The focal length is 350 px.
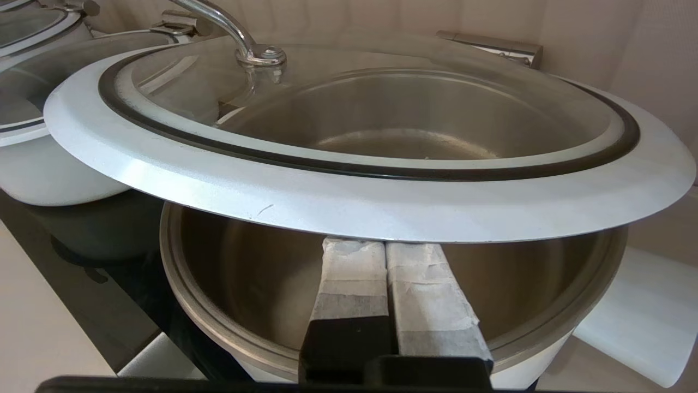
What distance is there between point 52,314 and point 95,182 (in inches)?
6.67

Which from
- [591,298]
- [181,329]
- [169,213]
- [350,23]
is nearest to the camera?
[591,298]

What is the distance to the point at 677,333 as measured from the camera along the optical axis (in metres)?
0.18

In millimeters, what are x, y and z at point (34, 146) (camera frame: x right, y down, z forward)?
(-353, -58, 393)

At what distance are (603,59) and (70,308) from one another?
1.848ft

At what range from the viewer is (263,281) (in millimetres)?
324

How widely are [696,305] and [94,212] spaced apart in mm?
596

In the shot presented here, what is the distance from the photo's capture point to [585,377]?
247 mm

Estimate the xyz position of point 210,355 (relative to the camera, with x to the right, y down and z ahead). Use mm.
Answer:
(-117, 134, 297)

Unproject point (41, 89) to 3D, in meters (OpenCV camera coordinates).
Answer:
(-0.466, -0.164, 0.530)

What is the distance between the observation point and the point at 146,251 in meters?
0.40

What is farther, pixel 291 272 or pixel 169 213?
pixel 291 272

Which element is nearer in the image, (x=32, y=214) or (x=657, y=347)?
(x=657, y=347)

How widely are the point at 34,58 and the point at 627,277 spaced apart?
0.79 m

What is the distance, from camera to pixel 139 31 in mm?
589

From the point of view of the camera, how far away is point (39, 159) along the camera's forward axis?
15.93 inches

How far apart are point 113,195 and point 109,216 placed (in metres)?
0.05

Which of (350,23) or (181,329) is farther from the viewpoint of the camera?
(350,23)

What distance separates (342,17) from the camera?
0.46 metres

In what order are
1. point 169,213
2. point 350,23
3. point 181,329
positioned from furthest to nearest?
point 350,23 → point 181,329 → point 169,213

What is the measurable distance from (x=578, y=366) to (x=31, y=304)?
0.51 m

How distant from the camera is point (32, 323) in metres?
0.34

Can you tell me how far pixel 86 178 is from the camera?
436mm
